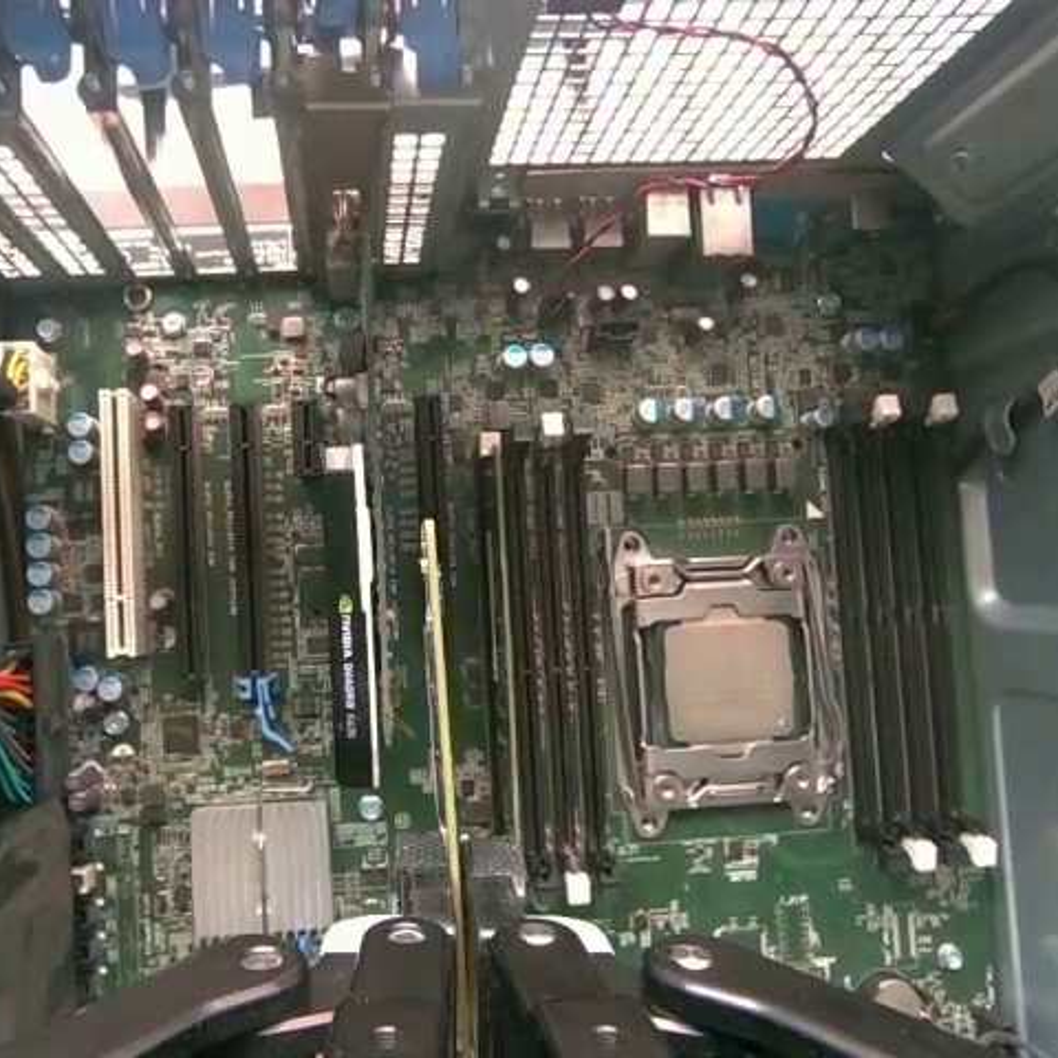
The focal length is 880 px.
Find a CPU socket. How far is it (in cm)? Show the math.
Position in the image: (735, 686)
Edges: (720, 558), (727, 804)
Size in the image = √((727 - 720)² + (804 - 558)²) = 246 px
Actual size ≈ 8.3 cm
Distance from the camera = focal length × actual size / size in the image = 880 × 8.3 / 246 = 29.7 cm
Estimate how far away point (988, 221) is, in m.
0.257
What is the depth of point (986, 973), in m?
0.297
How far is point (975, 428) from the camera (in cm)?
30.0
